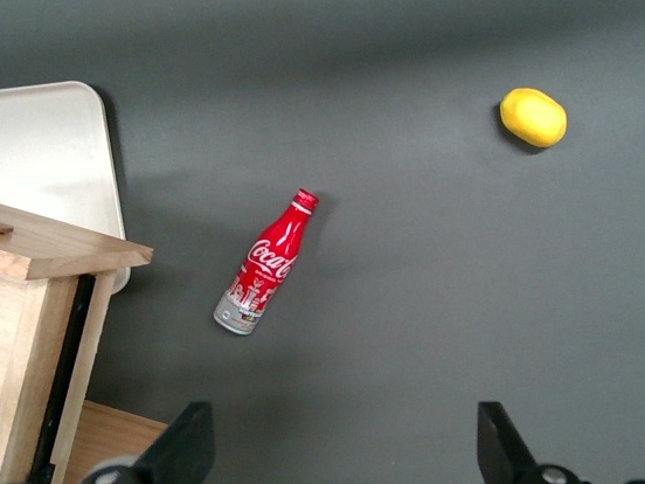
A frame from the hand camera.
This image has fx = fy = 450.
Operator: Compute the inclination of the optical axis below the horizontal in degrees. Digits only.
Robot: 82
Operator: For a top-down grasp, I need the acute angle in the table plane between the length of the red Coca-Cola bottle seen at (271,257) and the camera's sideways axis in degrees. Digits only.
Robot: 58
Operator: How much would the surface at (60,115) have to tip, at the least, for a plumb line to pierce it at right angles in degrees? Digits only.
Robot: 1
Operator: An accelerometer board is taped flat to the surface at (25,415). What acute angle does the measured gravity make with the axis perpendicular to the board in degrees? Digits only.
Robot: 85
